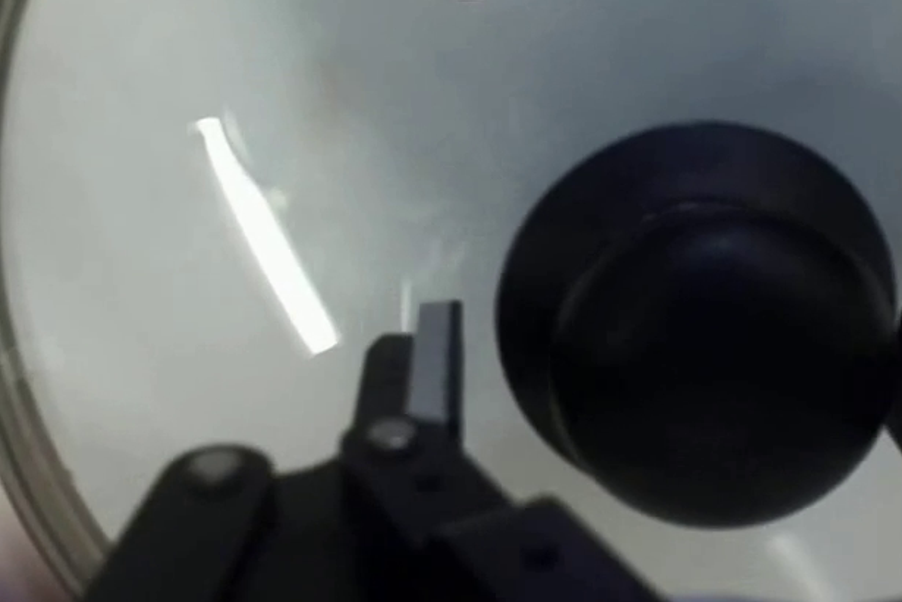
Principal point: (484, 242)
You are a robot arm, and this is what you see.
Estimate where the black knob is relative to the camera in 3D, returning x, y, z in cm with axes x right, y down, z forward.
(3.2, 0.8, 15.7)

